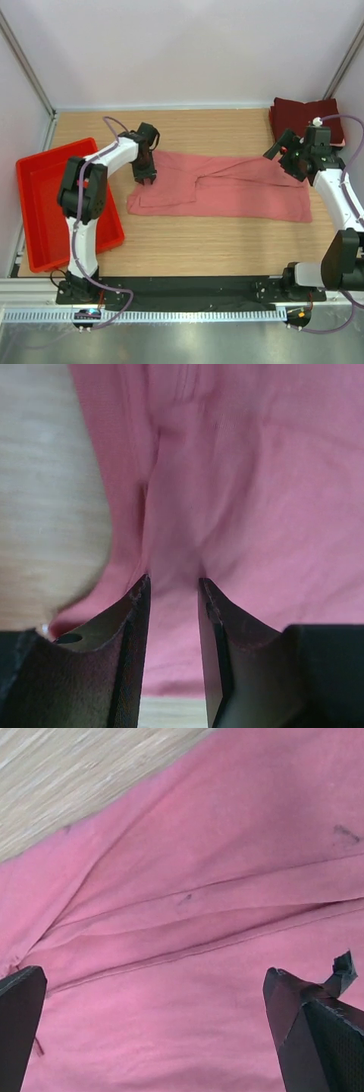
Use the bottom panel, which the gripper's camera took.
Robot, how far forward along the gripper's pointing direction is the shirt near (237, 888) from your fingertips? No need to be exact.
=> 12cm.
Is the gripper lined up with the shirt near (237, 888) to within 5cm? (Y/N)
=> N.
